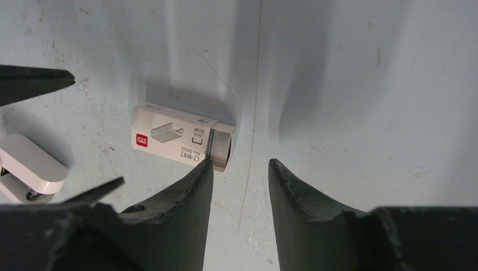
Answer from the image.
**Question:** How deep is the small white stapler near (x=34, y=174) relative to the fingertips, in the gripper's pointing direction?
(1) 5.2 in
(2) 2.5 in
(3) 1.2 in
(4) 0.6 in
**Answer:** (4)

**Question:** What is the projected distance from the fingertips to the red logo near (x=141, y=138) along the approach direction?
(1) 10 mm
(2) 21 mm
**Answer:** (2)

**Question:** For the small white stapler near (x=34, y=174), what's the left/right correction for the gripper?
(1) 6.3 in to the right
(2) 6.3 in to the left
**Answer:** (2)

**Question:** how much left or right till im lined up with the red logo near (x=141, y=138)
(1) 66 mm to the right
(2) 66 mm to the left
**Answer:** (2)

